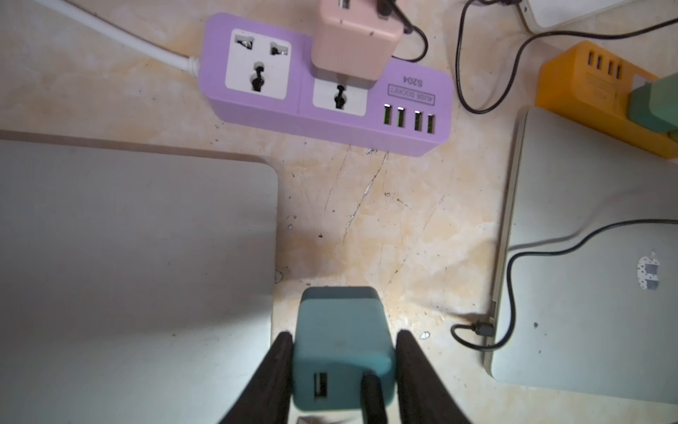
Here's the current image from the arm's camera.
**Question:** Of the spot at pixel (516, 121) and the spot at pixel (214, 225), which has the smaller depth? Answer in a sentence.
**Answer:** The spot at pixel (214, 225) is nearer.

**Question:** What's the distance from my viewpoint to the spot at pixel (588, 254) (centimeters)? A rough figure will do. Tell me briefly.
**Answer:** Approximately 20cm.

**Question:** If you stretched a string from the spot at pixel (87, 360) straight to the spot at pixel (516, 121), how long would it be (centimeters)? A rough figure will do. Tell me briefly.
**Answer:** Straight line: 34cm.

